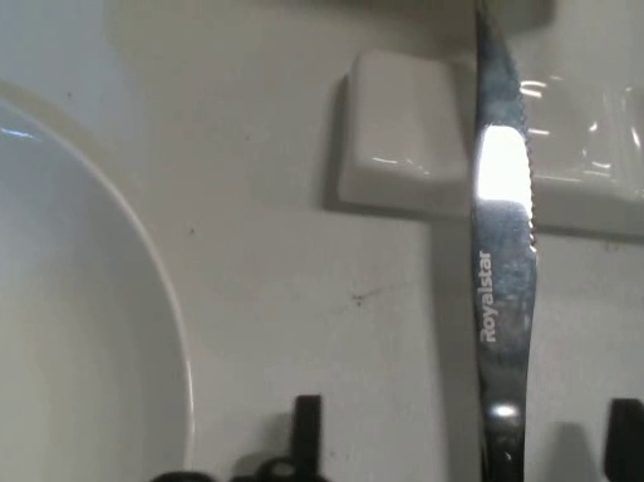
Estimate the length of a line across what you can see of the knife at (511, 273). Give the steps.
Real span ≈ 1.6 cm
Edge pixels: (472, 273), (535, 273)
Span in pixels = 535 - 472 = 63 px
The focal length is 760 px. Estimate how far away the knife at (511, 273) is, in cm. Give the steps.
Distance from the camera = focal length · real span / span in pixels = 760 · 1.6 / 63 = 19.3 cm
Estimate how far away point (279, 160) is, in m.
0.22
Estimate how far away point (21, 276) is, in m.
0.19
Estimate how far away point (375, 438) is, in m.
0.20
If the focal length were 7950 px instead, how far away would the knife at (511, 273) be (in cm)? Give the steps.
Distance from the camera = focal length · real span / span in pixels = 7950 · 1.6 / 63 = 201.9 cm
